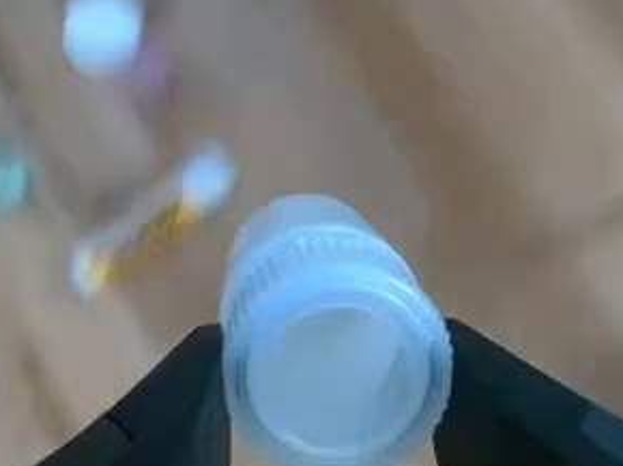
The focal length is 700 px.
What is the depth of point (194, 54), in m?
0.30
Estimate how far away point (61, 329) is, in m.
0.30
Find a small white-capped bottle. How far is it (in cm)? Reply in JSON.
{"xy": [334, 329], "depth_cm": 9.0}
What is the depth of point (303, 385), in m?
0.09
